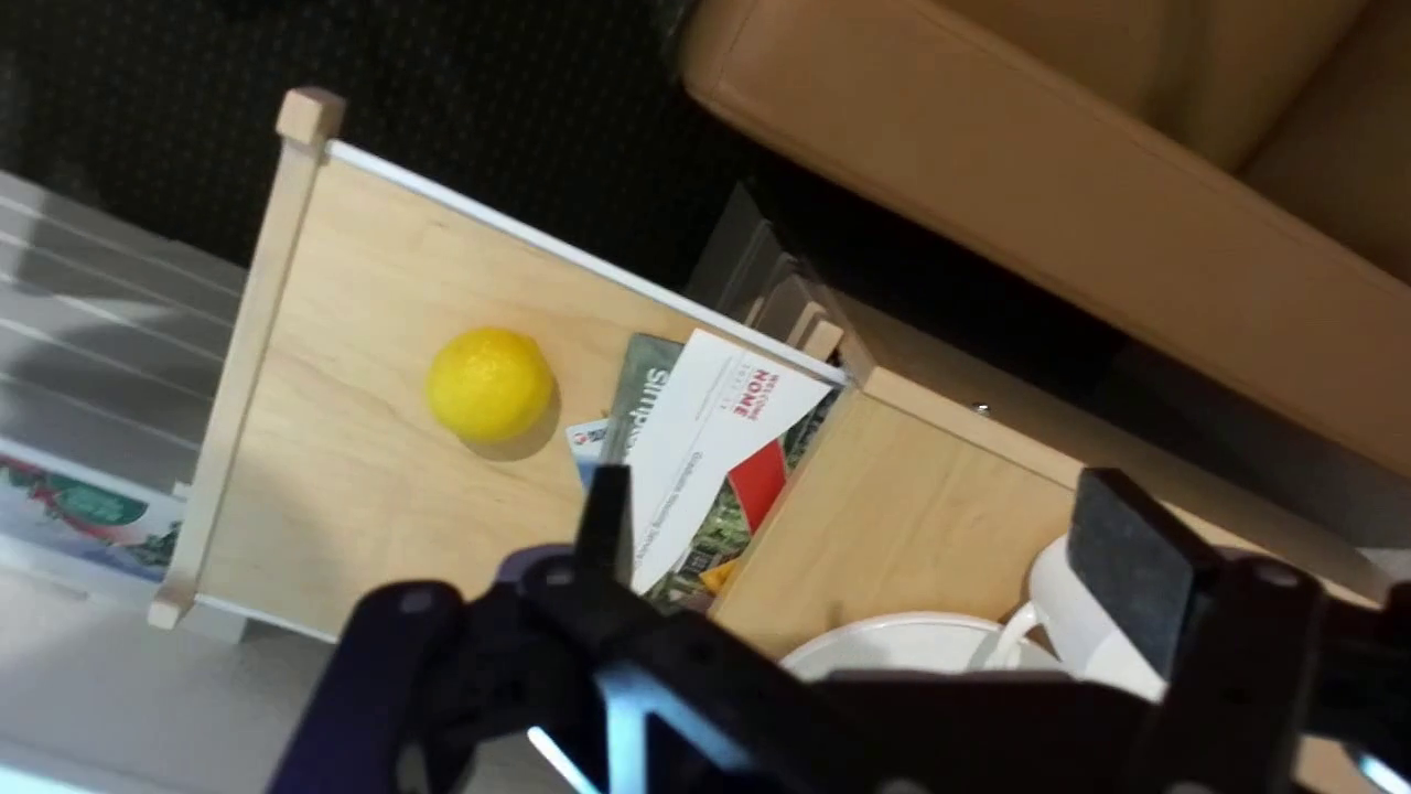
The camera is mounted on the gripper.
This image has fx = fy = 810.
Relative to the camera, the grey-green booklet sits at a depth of 516 mm.
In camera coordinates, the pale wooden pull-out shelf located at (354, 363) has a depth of 510 mm.
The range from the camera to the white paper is 536 mm.
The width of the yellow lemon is 71 mm.
